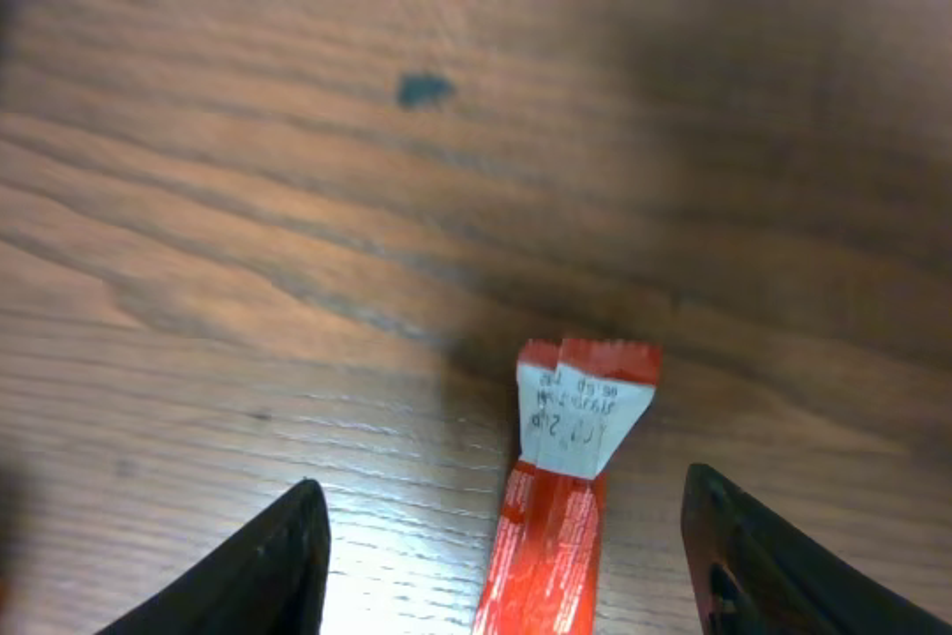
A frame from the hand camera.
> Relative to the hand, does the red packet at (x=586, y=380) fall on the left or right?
Right
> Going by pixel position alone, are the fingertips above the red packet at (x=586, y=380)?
No
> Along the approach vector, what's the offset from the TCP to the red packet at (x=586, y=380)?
Roughly 42 millimeters
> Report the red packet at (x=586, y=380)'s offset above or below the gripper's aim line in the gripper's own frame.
3 millimeters up
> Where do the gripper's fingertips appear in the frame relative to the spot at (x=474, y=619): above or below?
Above
